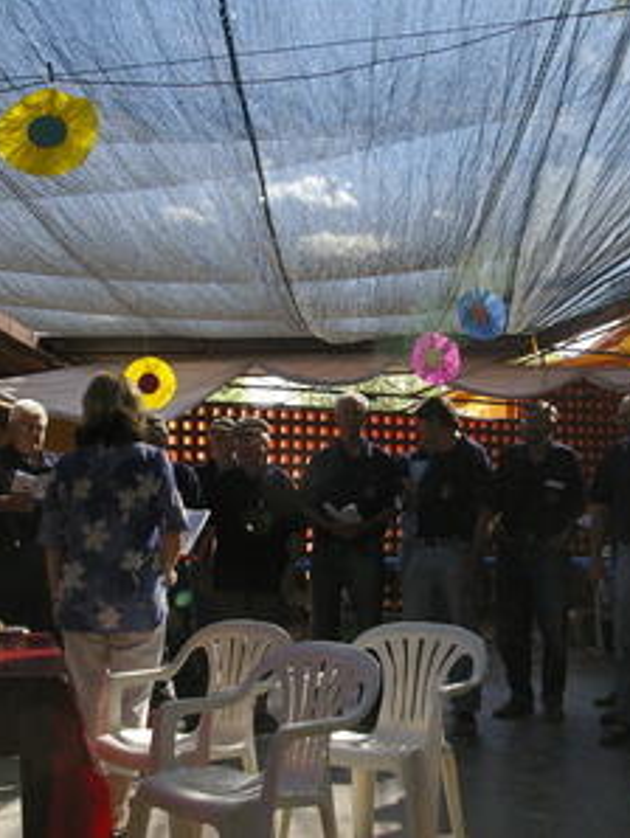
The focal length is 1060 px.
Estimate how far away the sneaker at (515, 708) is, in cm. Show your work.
Edge pixels: (493, 710), (533, 710)
Physical size across the view ≈ 22.7 cm
Size in pixels = 533 − 493 = 40 px
Depth = focal length × physical size / size in pixels = 1060 × 22.7 / 40 = 601.5 cm
